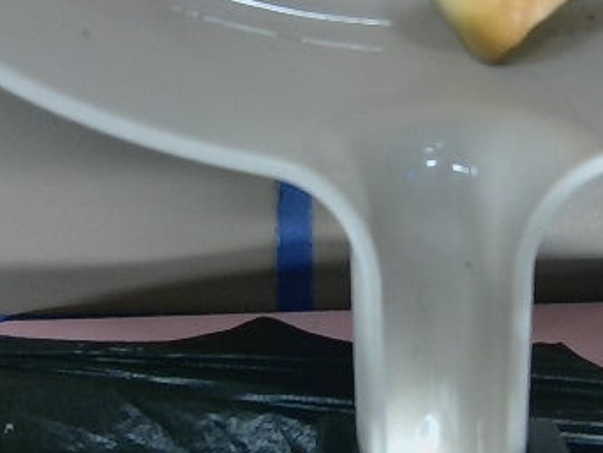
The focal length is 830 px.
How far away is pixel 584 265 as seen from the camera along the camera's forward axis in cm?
24.1

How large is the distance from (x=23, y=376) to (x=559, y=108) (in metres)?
0.148

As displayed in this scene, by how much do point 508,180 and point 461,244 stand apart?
0.045 ft

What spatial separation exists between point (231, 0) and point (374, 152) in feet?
0.196

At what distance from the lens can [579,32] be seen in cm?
16.9

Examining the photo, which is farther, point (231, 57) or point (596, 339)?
point (596, 339)

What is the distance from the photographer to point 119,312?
0.250 meters

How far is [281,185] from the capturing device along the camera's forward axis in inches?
9.04

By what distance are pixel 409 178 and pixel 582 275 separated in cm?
12.1

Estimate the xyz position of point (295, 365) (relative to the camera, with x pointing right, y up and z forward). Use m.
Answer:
(-0.002, -0.036, 0.212)

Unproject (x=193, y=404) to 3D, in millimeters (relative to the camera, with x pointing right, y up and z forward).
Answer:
(-25, -42, 197)

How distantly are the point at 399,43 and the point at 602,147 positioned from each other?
6.2 cm

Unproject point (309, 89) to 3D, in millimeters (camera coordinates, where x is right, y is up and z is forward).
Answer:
(2, 27, 164)

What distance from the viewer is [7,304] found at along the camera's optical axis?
0.817 ft

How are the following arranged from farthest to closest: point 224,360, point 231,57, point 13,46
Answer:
point 224,360
point 231,57
point 13,46

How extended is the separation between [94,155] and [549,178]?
0.132m

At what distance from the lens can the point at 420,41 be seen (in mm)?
180

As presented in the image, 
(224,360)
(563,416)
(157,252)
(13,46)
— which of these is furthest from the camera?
(157,252)

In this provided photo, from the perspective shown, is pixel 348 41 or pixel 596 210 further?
pixel 596 210

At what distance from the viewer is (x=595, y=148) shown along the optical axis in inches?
5.25

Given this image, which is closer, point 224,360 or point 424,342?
point 424,342

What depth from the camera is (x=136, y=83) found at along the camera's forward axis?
0.148 metres

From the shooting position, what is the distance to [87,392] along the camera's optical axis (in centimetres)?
20.6
